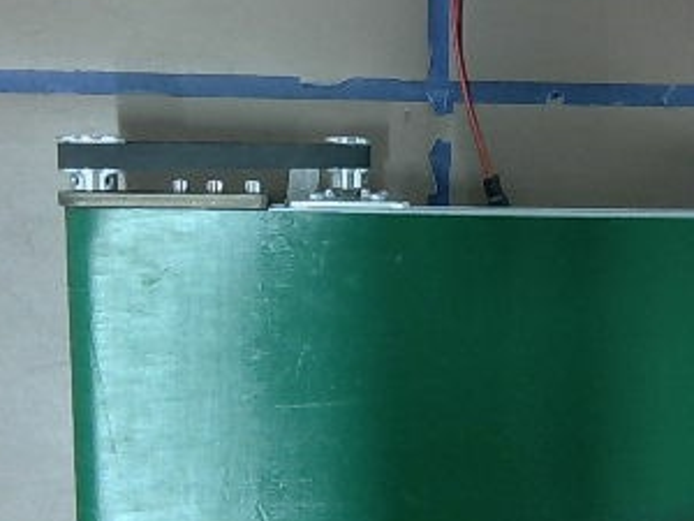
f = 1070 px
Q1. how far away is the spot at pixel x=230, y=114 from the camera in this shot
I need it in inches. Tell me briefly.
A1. Somewhere near 19 inches.

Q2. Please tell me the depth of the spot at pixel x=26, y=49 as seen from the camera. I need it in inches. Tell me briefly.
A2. The camera is 19 inches from the spot at pixel x=26, y=49.

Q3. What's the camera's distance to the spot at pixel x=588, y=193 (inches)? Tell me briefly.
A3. Somewhere near 19 inches.

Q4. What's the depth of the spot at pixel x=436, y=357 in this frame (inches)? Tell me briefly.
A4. The spot at pixel x=436, y=357 sits about 17 inches away.

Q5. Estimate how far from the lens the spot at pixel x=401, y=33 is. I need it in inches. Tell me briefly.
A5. Approximately 19 inches.

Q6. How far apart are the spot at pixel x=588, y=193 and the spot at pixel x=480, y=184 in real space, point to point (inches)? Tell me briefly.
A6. It comes to 2 inches.

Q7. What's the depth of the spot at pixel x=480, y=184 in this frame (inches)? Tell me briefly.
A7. Estimated at 19 inches.

